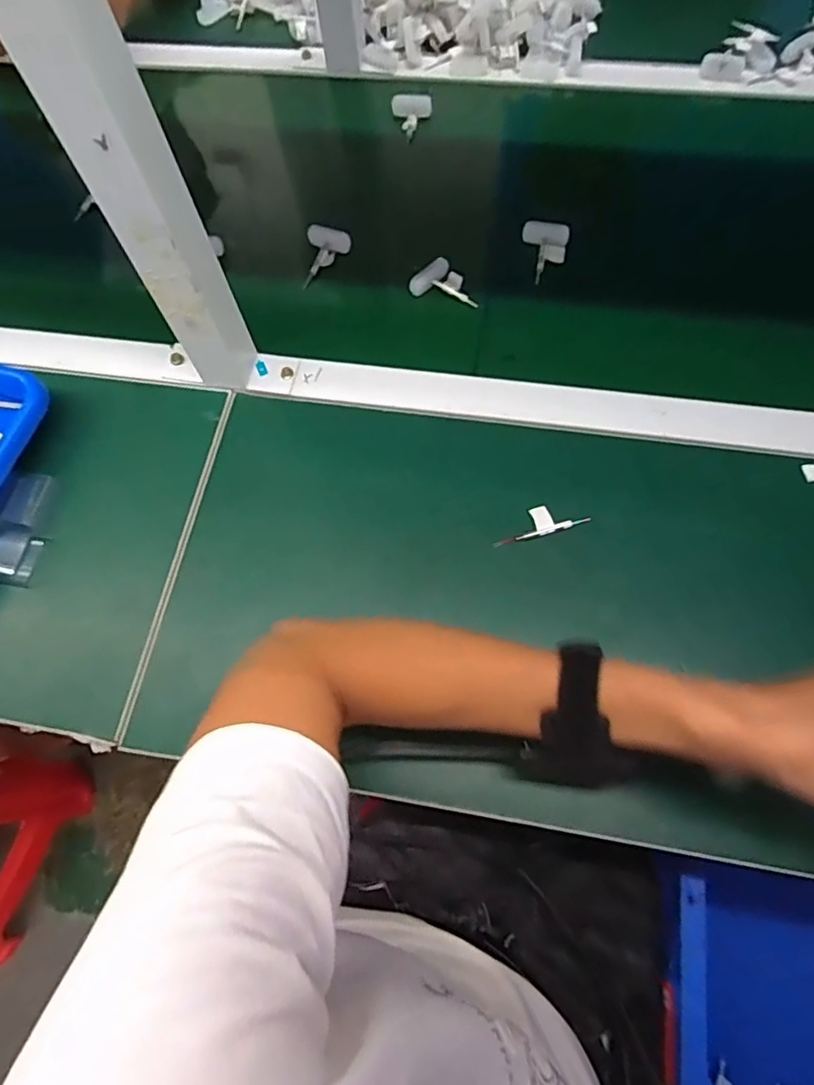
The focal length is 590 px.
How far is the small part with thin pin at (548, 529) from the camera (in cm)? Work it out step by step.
Edges: (493, 544), (591, 519)
Real span ~ 7.6 cm
Span in pixels = sqrt((591 - 493)**2 + (544 - 519)**2) = 101 px
Distance from the camera = focal length * real span / span in pixels = 590 * 7.6 / 101 = 44.4 cm
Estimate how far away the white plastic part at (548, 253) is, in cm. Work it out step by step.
Edges: (535, 219), (535, 285)
Real span ~ 5.8 cm
Span in pixels = 285 - 219 = 66 px
Distance from the camera = focal length * real span / span in pixels = 590 * 5.8 / 66 = 51.8 cm
